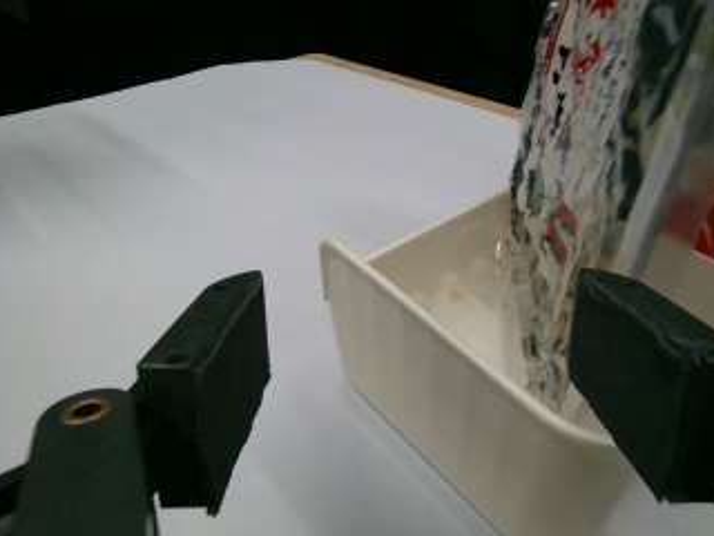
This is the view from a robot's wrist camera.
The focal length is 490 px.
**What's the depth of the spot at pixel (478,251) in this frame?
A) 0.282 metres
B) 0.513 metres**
A

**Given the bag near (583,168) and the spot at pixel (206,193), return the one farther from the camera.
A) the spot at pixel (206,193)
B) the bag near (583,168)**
A

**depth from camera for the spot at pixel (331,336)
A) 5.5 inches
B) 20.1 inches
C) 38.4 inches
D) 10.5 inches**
D

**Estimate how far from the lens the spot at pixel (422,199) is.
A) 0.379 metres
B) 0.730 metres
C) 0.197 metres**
A

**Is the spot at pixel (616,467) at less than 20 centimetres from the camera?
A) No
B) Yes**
B

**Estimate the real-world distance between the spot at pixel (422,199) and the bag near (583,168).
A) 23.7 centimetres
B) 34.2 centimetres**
A

